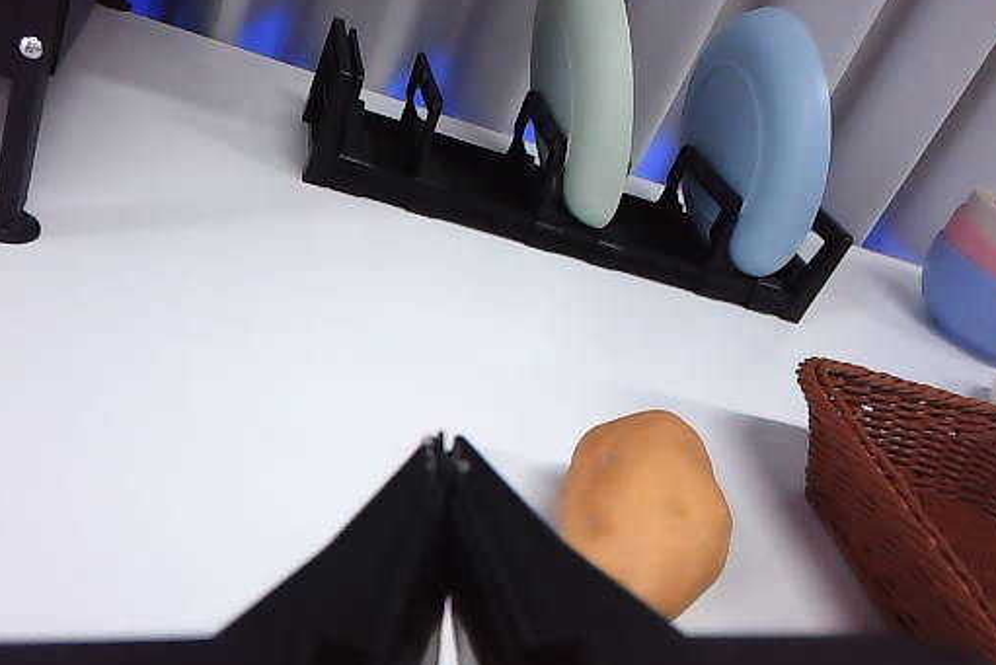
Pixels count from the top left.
the potato sideways correction: 0.071 m to the right
the potato distance to camera: 0.314 m
the potato up/down offset (gripper frame): 0.110 m down
